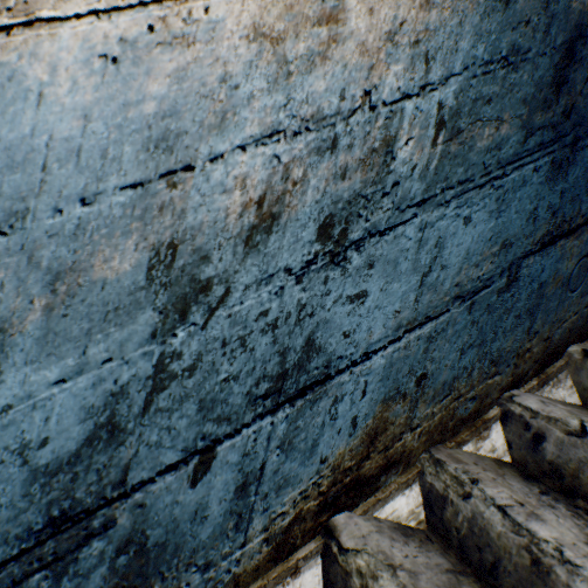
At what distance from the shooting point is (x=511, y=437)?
105cm

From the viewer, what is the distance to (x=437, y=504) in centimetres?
94

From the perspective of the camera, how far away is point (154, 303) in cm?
70

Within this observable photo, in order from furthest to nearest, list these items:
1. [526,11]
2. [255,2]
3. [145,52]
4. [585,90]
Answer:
[585,90]
[526,11]
[255,2]
[145,52]

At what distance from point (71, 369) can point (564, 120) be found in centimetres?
137

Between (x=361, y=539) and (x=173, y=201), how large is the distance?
839 mm

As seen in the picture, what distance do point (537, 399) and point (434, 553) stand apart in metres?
0.51

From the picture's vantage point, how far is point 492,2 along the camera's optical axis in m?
0.89

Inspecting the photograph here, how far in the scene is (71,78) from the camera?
1.97 ft

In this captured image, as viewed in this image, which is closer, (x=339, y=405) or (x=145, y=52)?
(x=145, y=52)

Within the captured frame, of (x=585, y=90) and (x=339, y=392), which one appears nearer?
(x=339, y=392)

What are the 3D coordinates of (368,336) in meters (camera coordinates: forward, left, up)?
(0.90, -0.18, -0.10)

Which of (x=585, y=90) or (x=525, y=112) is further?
(x=585, y=90)

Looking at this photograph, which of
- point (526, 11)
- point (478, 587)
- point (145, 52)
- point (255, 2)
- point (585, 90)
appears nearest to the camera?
point (145, 52)

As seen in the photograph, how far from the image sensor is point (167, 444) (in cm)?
75

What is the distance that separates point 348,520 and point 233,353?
52cm

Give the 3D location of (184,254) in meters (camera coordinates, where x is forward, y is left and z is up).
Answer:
(0.71, 0.21, 0.08)

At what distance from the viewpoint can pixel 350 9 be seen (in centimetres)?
76

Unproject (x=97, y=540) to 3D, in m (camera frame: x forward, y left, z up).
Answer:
(0.73, 0.37, -0.47)

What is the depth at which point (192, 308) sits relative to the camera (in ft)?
2.40

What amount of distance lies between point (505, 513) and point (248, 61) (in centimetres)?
106

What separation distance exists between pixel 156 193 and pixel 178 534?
69 cm

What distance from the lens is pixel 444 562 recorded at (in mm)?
846
